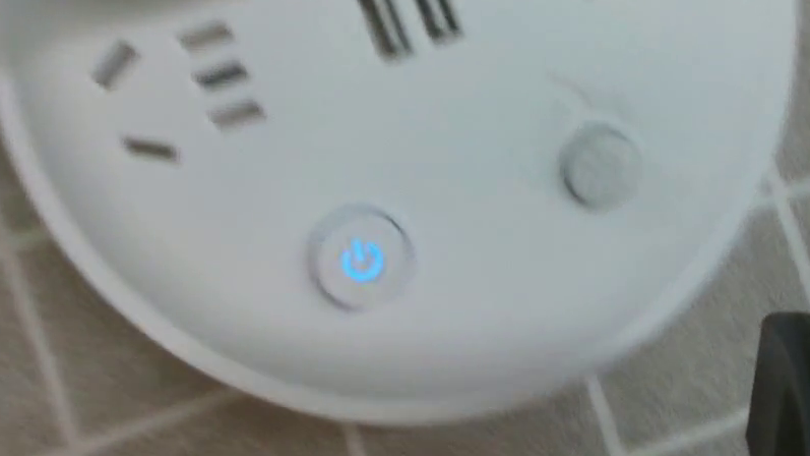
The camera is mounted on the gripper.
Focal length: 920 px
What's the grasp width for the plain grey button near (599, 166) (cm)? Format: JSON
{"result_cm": 1.4}
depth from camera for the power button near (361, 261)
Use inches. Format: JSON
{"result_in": 6.1}
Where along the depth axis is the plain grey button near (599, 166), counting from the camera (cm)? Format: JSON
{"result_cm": 15.8}
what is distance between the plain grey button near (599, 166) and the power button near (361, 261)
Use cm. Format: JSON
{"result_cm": 4.4}
